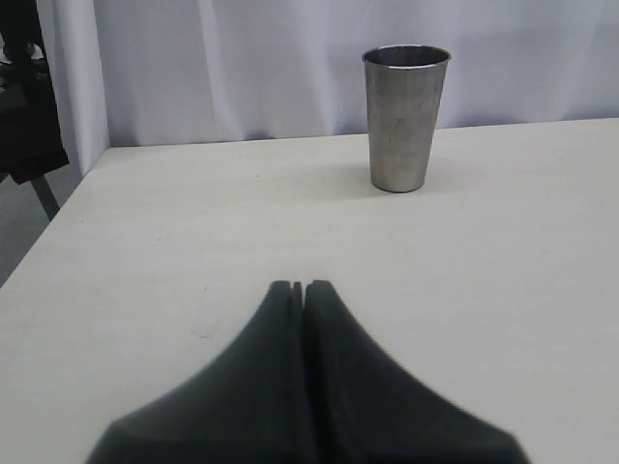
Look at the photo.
Which is farther from the spot the photo was taken from, the surface at column 23, row 402 or the surface at column 350, row 252?
Answer:
the surface at column 350, row 252
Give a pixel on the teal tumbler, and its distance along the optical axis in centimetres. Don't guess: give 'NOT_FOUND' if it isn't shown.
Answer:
NOT_FOUND
At which pixel can you see the tumbler, and how far away, in centimetres? Don't guess: give 'NOT_FOUND' if it isn't shown.
Answer:
column 405, row 116, 48.2cm
